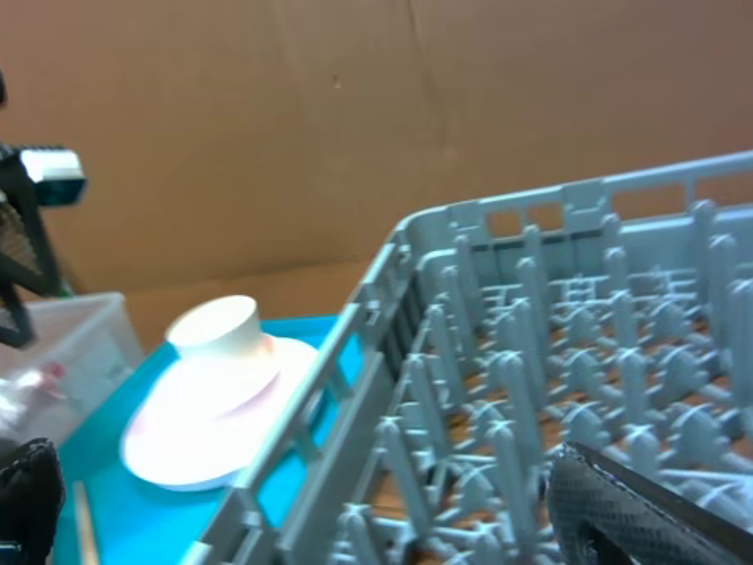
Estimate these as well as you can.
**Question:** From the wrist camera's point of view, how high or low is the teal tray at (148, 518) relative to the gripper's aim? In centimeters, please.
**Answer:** Around 24.5 centimeters down, I think.

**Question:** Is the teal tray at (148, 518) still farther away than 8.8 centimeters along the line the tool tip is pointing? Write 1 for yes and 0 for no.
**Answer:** 1

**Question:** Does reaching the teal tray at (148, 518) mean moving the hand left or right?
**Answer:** Pretty sure it's left.

